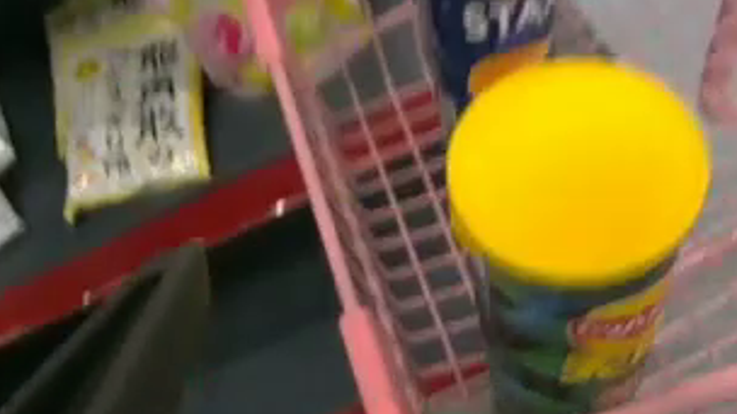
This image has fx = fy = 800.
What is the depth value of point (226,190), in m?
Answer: 0.66 m.
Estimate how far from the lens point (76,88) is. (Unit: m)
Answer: 0.73 m.
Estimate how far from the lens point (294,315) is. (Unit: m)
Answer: 1.01 m.
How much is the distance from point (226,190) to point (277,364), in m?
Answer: 0.38 m.
